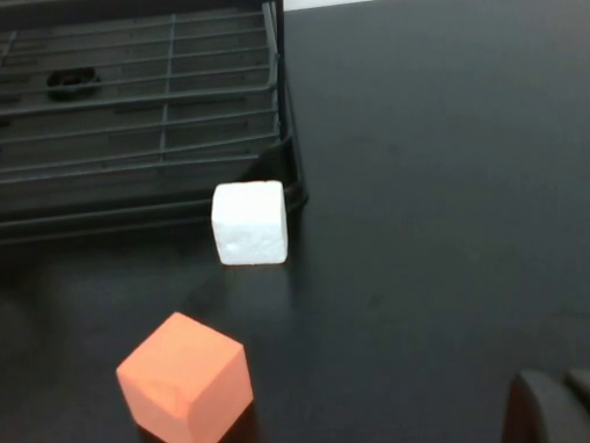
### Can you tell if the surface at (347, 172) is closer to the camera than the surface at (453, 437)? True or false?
False.

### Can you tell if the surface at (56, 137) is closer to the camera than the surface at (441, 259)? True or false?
False.

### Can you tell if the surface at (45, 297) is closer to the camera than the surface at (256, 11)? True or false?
True.

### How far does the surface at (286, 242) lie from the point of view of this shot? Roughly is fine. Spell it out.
Thirty-eight centimetres.

